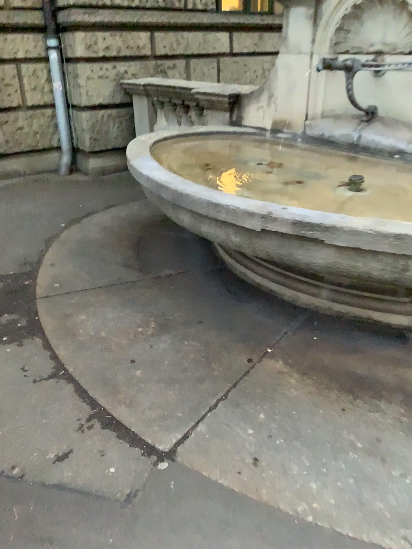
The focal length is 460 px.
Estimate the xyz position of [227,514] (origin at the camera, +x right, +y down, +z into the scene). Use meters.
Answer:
(0.08, 0.83, 1.54)

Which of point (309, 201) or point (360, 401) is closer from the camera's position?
point (360, 401)

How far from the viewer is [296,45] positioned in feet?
10.6

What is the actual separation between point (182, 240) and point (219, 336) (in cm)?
135

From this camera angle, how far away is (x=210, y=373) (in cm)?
220

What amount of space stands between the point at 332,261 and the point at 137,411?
1.05m

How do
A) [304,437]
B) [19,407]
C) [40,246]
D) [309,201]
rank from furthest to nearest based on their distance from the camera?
[40,246] > [309,201] > [19,407] > [304,437]

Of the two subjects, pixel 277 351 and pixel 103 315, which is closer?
pixel 277 351

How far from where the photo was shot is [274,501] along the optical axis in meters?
1.58

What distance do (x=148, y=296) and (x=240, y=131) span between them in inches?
63.1

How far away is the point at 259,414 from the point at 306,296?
95cm

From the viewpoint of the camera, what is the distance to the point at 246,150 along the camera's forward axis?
3.94 metres

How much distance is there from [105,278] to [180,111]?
2.41 m

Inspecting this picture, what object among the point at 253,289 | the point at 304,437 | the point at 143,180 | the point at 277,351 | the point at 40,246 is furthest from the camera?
the point at 40,246

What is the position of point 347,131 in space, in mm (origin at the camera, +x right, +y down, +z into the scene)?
(965, -933, 3082)

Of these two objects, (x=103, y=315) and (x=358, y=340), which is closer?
(x=358, y=340)

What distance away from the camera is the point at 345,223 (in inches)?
70.2

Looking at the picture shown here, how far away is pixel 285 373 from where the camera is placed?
86.0 inches

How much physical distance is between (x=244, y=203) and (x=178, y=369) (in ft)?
2.84

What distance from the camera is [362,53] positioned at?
294cm

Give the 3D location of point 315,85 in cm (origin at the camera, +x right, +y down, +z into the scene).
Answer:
(78, -129, 321)

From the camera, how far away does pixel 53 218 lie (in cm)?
417

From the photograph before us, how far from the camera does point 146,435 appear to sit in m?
1.85
